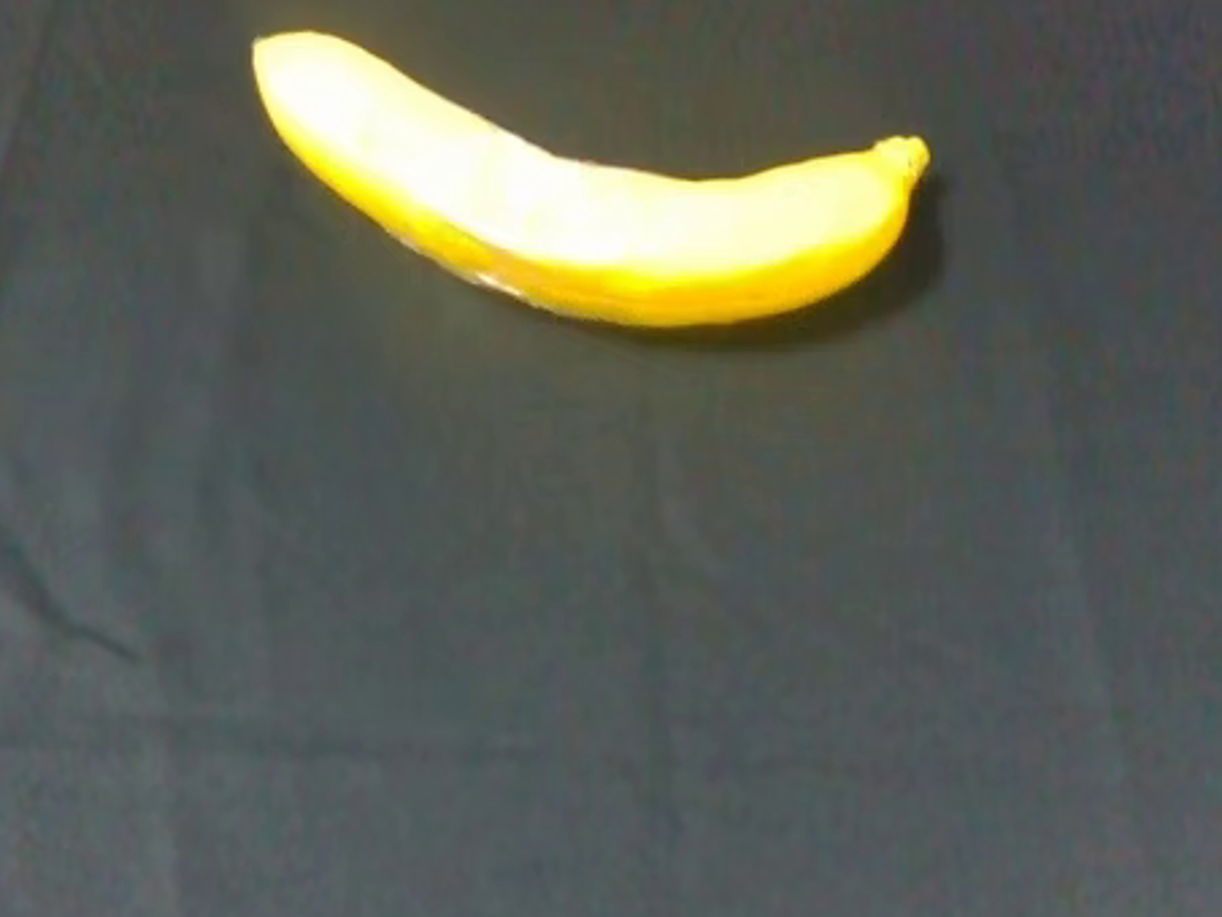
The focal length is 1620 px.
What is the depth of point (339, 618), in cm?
41.8
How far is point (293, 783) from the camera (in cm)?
40.0
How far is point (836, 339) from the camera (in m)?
0.433
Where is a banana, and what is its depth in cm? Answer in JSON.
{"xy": [582, 204], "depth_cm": 42.3}
